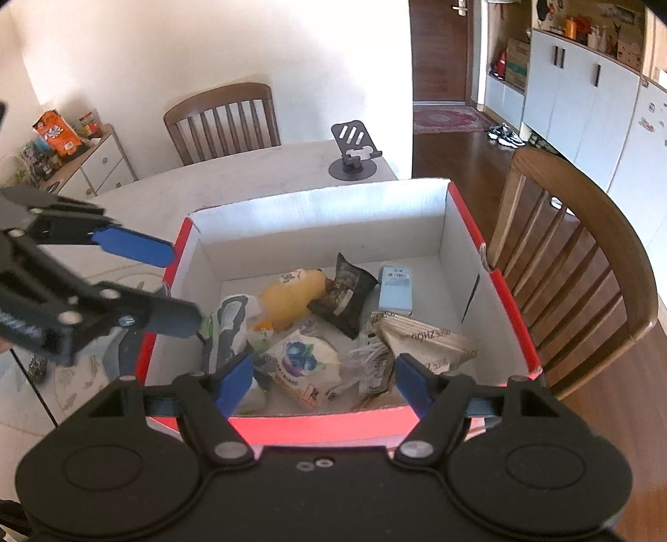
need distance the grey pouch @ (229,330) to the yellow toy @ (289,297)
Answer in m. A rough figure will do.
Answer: 0.07 m
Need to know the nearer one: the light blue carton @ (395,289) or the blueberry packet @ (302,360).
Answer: the blueberry packet
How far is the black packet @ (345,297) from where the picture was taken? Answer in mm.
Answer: 308 mm
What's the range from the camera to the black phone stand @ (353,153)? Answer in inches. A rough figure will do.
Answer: 19 in
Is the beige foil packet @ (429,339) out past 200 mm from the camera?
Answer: yep
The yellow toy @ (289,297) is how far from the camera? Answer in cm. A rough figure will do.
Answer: 30 cm
